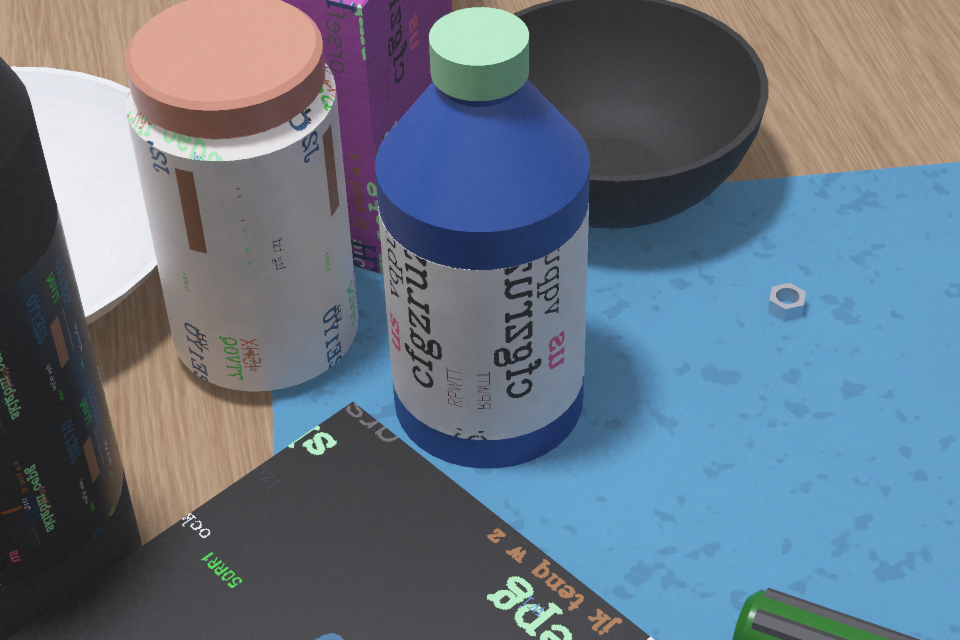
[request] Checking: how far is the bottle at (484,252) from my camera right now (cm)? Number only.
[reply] 53.6
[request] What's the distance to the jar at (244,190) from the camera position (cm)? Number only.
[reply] 56.3
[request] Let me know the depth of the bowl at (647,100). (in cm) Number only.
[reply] 73.4
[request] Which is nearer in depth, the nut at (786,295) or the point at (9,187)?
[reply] point at (9,187)
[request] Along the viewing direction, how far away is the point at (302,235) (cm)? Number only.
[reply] 58.6
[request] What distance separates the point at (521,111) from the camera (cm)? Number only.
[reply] 52.8
